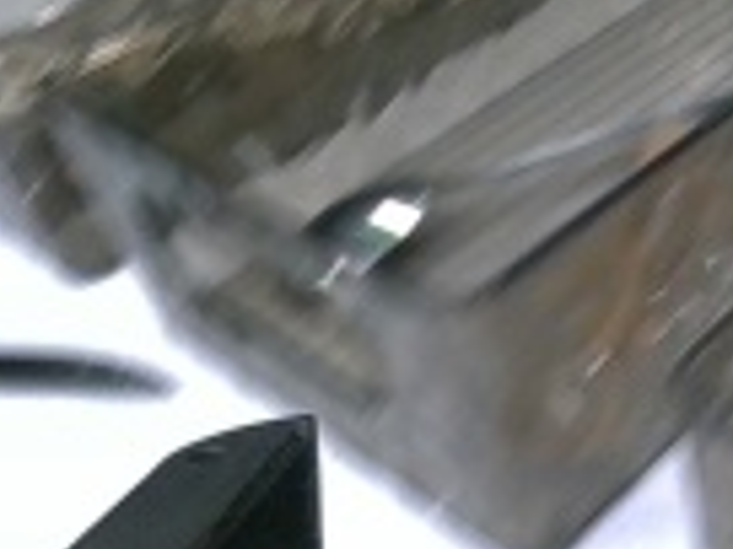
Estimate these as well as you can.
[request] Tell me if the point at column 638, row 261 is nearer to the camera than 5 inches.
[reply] no
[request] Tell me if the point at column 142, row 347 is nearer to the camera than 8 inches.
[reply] no
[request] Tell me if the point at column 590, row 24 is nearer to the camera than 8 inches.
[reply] no
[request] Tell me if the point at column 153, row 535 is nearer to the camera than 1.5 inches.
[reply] no
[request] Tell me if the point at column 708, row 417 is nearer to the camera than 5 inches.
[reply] no
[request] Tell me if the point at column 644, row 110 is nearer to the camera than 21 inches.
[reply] yes
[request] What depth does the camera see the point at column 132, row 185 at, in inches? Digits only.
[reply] 11.4
